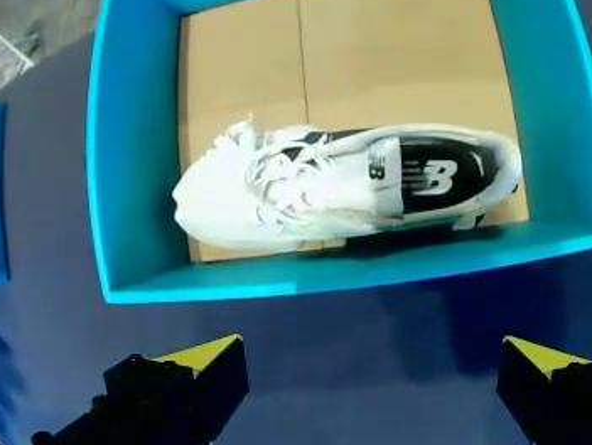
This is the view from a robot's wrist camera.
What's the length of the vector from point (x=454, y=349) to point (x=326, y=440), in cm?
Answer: 18.5 centimetres.
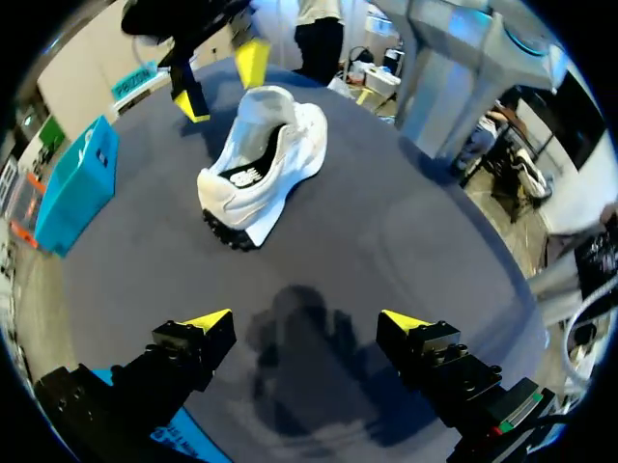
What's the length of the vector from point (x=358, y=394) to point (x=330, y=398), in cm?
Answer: 3.7 centimetres.
